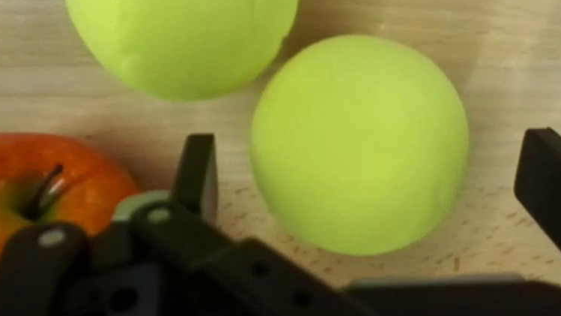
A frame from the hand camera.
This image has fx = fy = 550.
(1) Depth order question: does the spot at x=356, y=59 come after the spot at x=133, y=284 going away from the camera? True or false?
Solution: true
(2) What's the z-distance of the yellow ball at x=359, y=145 from the camera? Use millimetres.
Solution: Around 130mm.
(3) Is the spot at x=507, y=157 less than 90mm from the camera? True or false?
Solution: false
